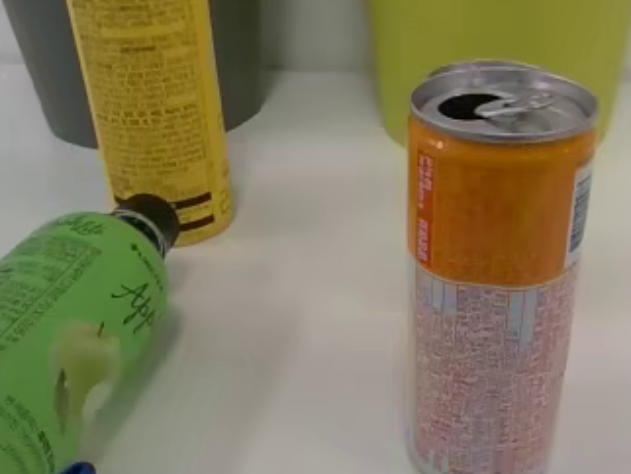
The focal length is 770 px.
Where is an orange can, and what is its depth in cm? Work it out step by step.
Location: (496, 283)
Edge pixels: (412, 273), (574, 283)
Size in the image = sqrt((574 - 412)**2 + (283 - 273)**2) = 162 px
Actual size ~ 4.7 cm
Distance = focal length * actual size / size in the image = 770 * 4.7 / 162 = 22.3 cm
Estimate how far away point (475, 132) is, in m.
0.192
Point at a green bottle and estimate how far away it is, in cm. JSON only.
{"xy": [32, 380], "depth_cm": 23.7}
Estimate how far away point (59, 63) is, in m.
0.487
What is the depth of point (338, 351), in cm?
33.2
